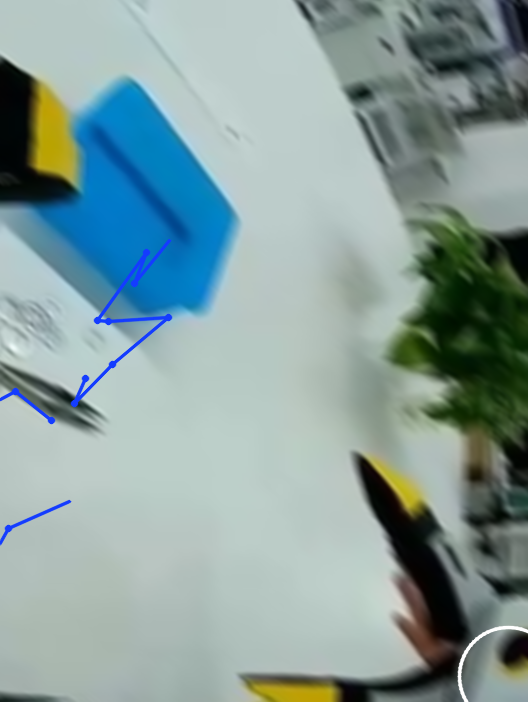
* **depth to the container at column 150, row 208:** 40.9 centimeters.
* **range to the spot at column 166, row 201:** 42.3 centimeters.
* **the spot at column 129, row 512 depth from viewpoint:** 33.6 centimeters.
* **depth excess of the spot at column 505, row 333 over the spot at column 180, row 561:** 33.9 centimeters.
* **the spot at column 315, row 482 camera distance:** 61.3 centimeters.
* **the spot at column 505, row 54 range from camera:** 446.2 centimeters.
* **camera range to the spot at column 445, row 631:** 24.8 centimeters.
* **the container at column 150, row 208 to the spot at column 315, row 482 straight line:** 39.5 centimeters.
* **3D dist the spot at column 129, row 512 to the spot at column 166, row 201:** 26.7 centimeters.
